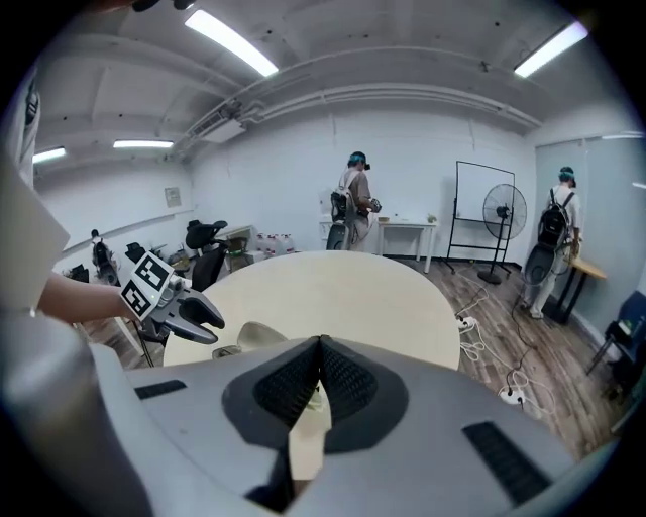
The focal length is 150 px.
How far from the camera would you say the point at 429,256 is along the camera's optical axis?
79.49 inches

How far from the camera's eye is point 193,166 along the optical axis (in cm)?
324.1

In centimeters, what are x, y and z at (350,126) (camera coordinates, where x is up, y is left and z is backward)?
(228.1, -49.6, -204.5)

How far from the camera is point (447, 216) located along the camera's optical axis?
2116 millimetres

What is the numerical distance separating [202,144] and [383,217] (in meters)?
4.84

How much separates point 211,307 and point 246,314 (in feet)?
0.73

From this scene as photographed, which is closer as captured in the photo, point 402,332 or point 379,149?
point 402,332

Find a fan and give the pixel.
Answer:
[497, 215]

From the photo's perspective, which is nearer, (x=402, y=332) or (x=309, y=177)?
(x=402, y=332)

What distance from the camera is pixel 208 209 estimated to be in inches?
142.60

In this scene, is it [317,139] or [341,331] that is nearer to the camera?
[341,331]

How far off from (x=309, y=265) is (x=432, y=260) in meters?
2.69

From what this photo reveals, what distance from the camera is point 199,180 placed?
3.36m

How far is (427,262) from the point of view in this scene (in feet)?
6.75

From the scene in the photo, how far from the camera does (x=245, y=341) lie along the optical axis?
1.062ft

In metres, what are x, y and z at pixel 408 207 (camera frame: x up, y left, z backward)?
(0.921, -1.469, -2.289)

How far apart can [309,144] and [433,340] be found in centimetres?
312.5

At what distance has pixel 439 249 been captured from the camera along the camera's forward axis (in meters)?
2.36
